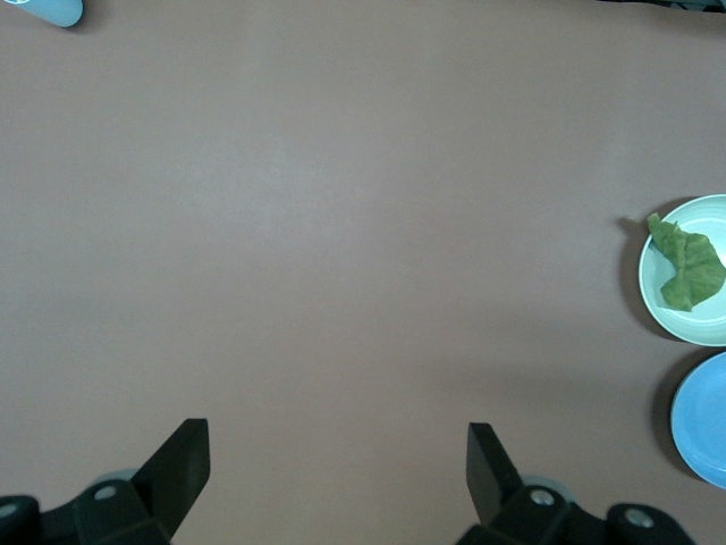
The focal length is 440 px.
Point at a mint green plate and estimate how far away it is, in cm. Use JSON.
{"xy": [701, 326], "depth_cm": 58.7}
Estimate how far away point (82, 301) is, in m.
0.666
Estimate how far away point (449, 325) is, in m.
0.625
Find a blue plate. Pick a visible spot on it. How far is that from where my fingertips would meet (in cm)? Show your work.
Where the fingertips would meet: pixel (339, 443), depth ≈ 16.4 cm
Blue plate: pixel (699, 403), depth ≈ 59.6 cm
Forward = object depth − fingertip depth = 59.6 − 16.4 = 43.2 cm
Right of the fingertips ≈ 46.5 cm
Down from the fingertips ≈ 11.0 cm
Total distance = √(forward² + right² + down²) = √(43.2² + 46.5² + 11.0²) = 64.4 cm
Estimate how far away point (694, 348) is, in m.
0.601
